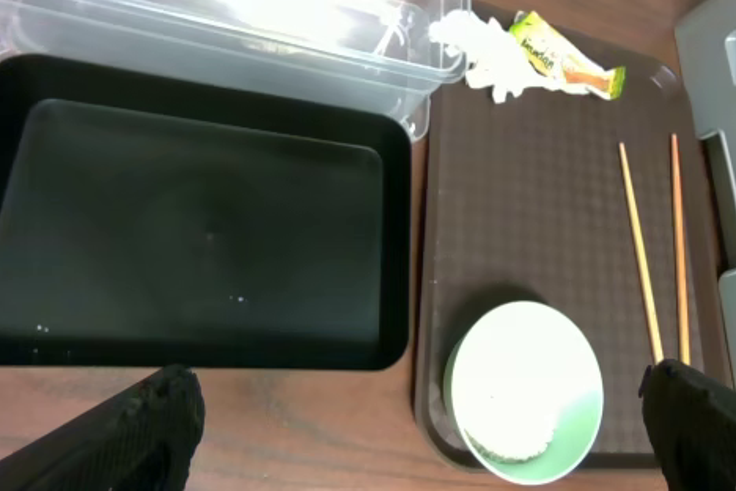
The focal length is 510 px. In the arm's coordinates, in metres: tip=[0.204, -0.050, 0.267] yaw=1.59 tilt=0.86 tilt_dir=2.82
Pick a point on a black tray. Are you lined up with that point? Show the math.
Black tray: pixel (172, 230)
Where the gripper would land if lowered straight down: (265, 388)
Error right in the picture: about -0.073 m
Error up in the picture: about 0.100 m
Picture right, in the arm's axes = (cos(yaw), sin(yaw)) = (cos(1.59), sin(1.59)) = (-0.019, 1.000)
Picture up, in the arm's axes = (-sin(yaw), cos(yaw)) = (-1.000, -0.019)
Move = error right * picture right + error up * picture up = -0.073 * (-0.019, 1.000) + 0.100 * (-1.000, -0.019) = (-0.099, -0.075) m
Target = tip + move = (0.204, -0.050) + (-0.099, -0.075) = (0.105, -0.125) m
Distance to move = sqrt((-0.099)^2 + (-0.075)^2) = 0.124 m
Lined up (within 0.02 m)? 0.124 >= 0.02, so no
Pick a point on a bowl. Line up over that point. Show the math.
Bowl: pixel (521, 381)
Where the gripper would land if lowered straight down: (265, 388)
Error right in the picture: about 0.184 m
Error up in the picture: about 0.006 m
Picture right, in the arm's axes = (cos(yaw), sin(yaw)) = (cos(1.59), sin(1.59)) = (-0.019, 1.000)
Picture up, in the arm's axes = (-sin(yaw), cos(yaw)) = (-1.000, -0.019)
Move = error right * picture right + error up * picture up = 0.184 * (-0.019, 1.000) + 0.006 * (-1.000, -0.019) = (-0.009, 0.184) m
Target = tip + move = (0.204, -0.050) + (-0.009, 0.184) = (0.195, 0.134) m
Distance to move = sqrt((-0.009)^2 + 0.184^2) = 0.184 m
Already lined up (within 0.02 m)? 0.184 >= 0.02, so no
